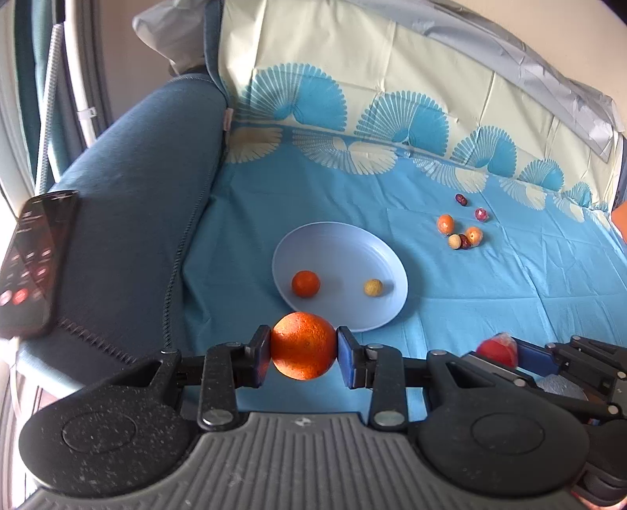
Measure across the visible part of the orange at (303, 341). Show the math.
Physical size ≈ 3.3 cm
Edge pixels: (303, 312), (303, 380)
Apparent size = 380 - 312 = 68 px
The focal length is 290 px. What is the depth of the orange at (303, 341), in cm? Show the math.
Distance from the camera = focal length * physical size / apparent size = 290 * 3.3 / 68 = 14.1 cm
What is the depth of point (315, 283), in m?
0.39
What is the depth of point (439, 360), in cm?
9.0
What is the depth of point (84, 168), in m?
0.27
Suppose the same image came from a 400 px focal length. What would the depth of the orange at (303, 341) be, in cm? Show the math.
Distance from the camera = focal length * physical size / apparent size = 400 * 3.3 / 68 = 19.4 cm
